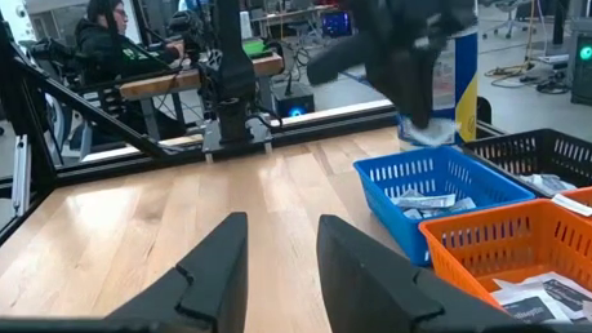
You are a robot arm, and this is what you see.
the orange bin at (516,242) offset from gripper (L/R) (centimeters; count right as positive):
+22.6
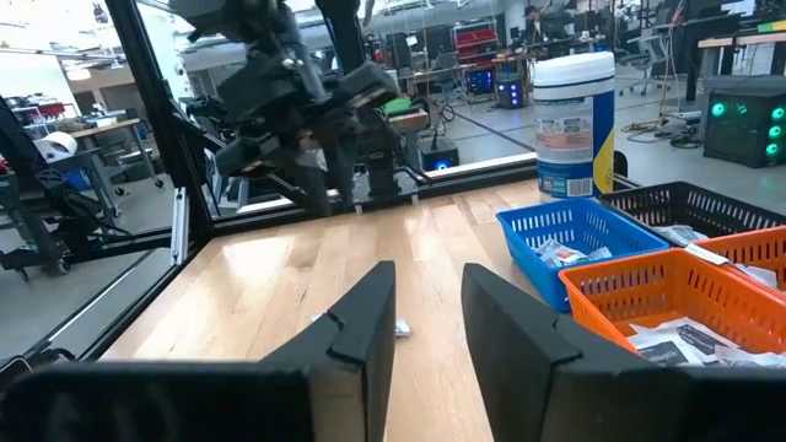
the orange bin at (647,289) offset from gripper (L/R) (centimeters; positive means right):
+22.3
